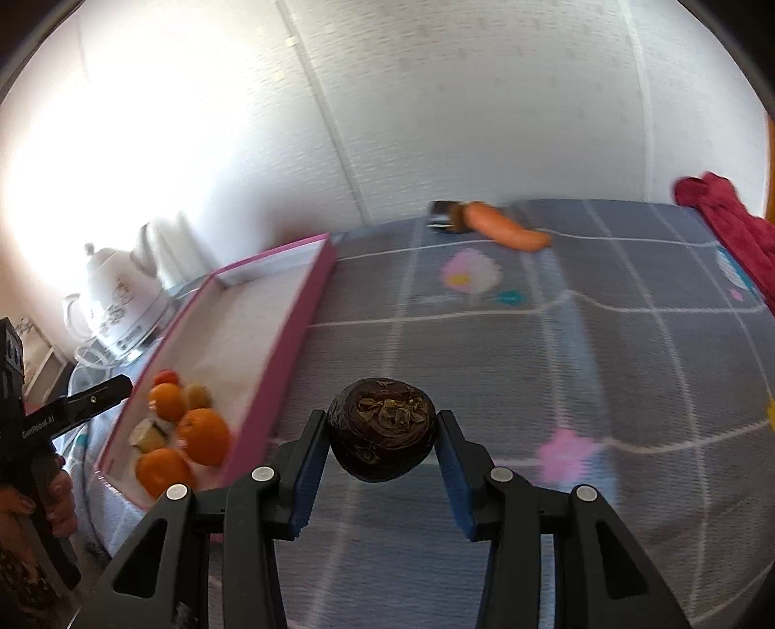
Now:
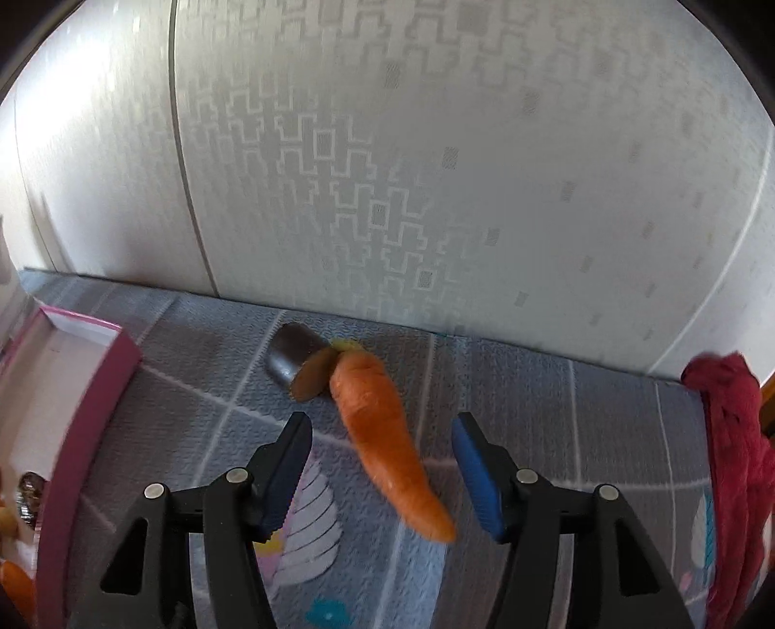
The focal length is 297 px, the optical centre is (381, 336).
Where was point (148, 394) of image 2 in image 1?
[353, 265]
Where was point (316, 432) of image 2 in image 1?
[469, 240]
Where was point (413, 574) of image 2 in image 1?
[544, 272]
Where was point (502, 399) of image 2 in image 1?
[553, 214]
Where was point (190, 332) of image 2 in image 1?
[366, 239]
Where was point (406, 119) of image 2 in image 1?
[455, 101]
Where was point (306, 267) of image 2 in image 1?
[429, 186]
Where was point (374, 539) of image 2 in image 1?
[517, 264]
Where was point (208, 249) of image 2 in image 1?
[364, 195]
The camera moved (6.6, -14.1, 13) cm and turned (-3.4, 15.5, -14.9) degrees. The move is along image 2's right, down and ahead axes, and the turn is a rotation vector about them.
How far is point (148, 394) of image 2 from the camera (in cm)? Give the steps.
In image 1: (353, 265)
Lens distortion: too large to triangulate
Depth ≈ 14.4 cm
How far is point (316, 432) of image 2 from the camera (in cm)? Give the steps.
In image 1: (469, 240)
Lens distortion: small
Without the rotation = (469, 240) rotated by (3.4, -15.5, 14.9) degrees = (411, 241)
Disparity in y = 241 − 432 = -191 px
Pixels from centre = 241 − 336 = -95 px
Depth = (focal length × move down − pixels from centre × move ahead) ÷ disparity = (297 × (-14.1) − (-95) × 13) ÷ (-191) = (-4187.7 − (-1235)) ÷ (-191) = -2952.7 ÷ (-191) = 15.5 cm
